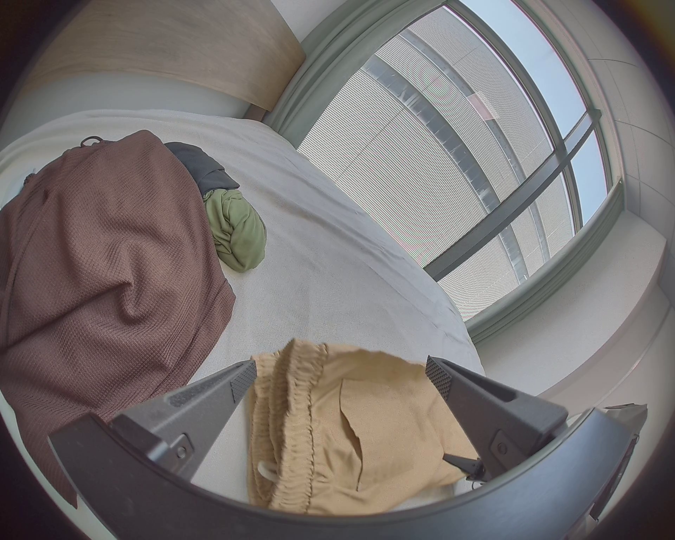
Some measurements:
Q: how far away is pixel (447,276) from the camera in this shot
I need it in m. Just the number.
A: 1.327
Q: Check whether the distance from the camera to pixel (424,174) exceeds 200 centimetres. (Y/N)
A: N.
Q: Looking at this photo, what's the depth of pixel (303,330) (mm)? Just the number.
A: 238
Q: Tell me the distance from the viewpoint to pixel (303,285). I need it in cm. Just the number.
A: 29.3
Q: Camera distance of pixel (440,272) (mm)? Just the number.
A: 1305
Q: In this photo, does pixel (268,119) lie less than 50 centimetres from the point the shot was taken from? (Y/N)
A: N.
